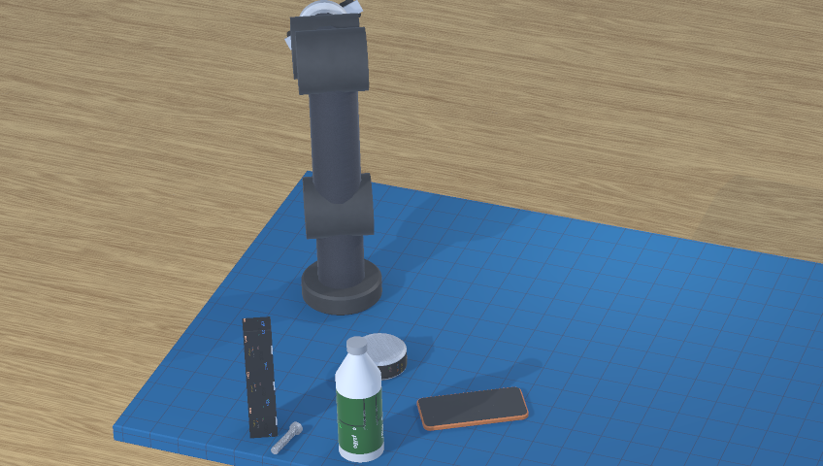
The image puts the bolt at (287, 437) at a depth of 472cm.
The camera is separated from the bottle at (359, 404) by 463cm.
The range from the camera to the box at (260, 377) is 468cm.
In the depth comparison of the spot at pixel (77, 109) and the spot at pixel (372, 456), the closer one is the spot at pixel (372, 456).
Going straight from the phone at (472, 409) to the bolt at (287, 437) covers 28cm.
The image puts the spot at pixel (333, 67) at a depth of 476cm.
